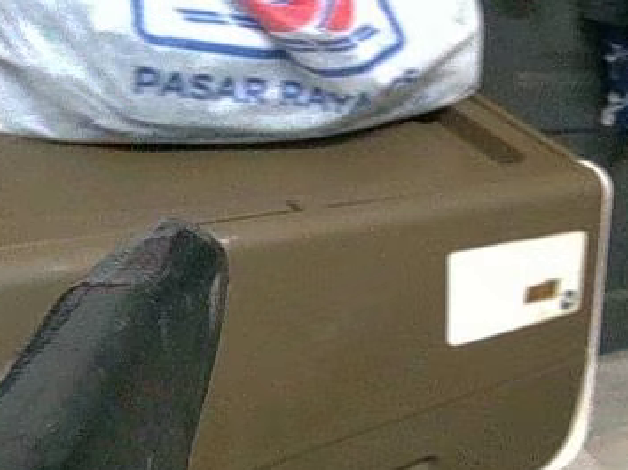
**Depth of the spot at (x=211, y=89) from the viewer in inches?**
15.6

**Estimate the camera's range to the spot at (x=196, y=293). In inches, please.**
3.4

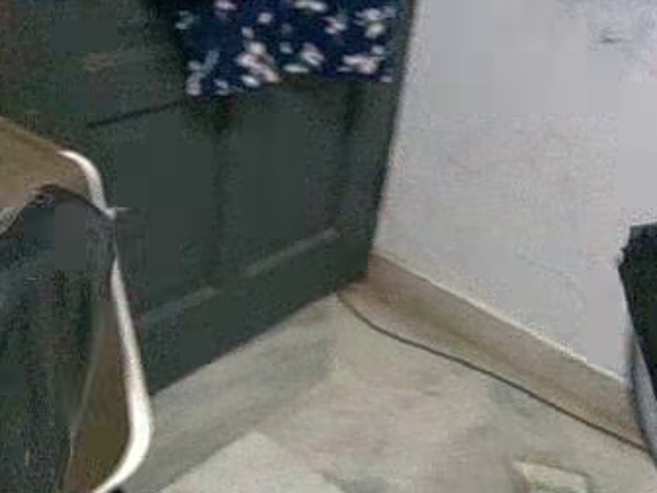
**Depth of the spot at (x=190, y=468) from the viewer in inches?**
45.9

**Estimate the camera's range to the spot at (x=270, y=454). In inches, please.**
47.6

